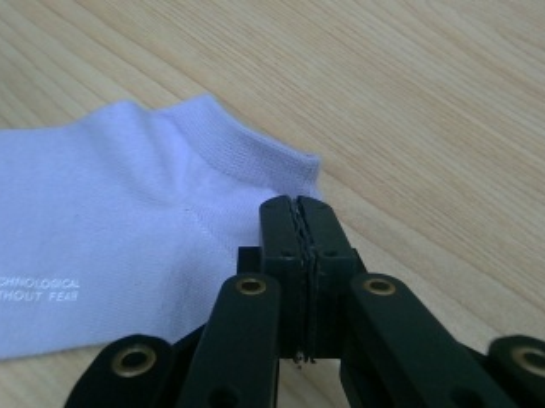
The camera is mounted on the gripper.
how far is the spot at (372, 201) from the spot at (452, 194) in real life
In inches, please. 1.0 inches
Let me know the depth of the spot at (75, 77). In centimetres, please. 15.1 centimetres
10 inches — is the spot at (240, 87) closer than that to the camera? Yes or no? yes
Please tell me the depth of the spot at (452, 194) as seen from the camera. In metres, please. 0.123 metres
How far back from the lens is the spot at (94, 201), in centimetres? 10.3 centimetres
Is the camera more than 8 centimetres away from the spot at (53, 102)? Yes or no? yes
